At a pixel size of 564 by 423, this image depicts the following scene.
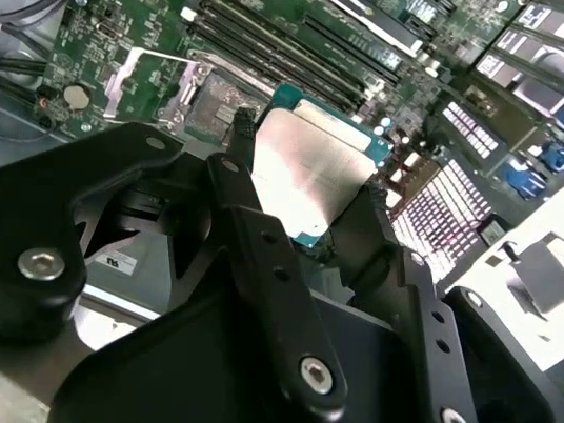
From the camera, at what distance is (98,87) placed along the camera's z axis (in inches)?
13.05

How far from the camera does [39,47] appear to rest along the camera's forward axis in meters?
0.328

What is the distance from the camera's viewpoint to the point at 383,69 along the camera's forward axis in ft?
1.069

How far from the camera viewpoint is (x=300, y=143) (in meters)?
0.139

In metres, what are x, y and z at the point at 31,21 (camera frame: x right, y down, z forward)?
(-0.198, -0.150, 0.316)

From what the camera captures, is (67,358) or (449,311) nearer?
(67,358)

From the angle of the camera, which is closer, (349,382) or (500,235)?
(349,382)

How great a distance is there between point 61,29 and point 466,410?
353mm

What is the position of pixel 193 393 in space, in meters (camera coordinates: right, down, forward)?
(-0.013, 0.026, 0.061)

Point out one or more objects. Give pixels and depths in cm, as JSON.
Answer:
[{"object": "chip", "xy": [313, 174], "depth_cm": 14.5}]

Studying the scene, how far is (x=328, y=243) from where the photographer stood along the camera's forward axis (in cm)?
41.7

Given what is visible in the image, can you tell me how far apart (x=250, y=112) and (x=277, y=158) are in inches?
0.78

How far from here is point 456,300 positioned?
110 millimetres

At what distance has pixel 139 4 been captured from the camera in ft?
0.979

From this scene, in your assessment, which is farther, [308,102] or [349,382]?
[308,102]

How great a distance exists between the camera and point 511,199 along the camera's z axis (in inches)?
10.01

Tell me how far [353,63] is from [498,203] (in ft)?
0.488

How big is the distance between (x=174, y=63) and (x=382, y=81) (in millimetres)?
165
